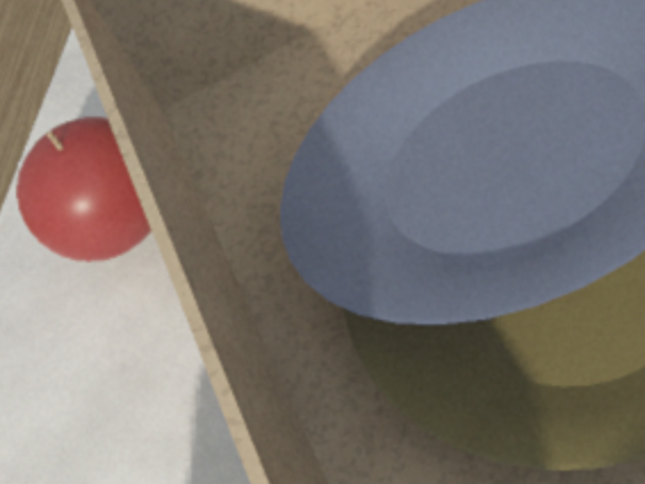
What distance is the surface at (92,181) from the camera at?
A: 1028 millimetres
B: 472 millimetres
B
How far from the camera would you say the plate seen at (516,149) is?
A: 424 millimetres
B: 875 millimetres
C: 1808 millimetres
A
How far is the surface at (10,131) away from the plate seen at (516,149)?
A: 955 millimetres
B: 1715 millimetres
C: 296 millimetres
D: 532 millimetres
B
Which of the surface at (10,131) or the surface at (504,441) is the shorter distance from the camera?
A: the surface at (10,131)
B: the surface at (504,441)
B
